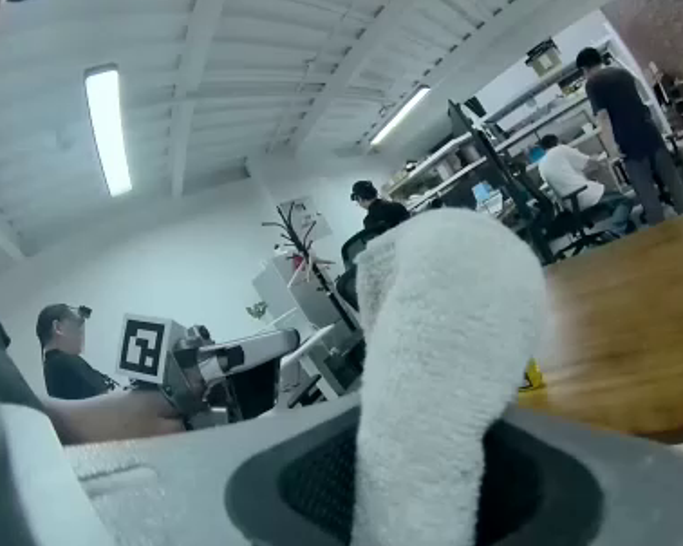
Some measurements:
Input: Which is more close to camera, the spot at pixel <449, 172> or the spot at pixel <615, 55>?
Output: The spot at pixel <615, 55>
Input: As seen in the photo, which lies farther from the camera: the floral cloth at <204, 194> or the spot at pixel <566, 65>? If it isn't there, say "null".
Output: null
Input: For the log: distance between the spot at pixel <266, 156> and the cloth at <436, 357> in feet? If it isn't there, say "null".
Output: Around 12.3 feet
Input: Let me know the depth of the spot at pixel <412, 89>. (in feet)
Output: Around 11.0 feet
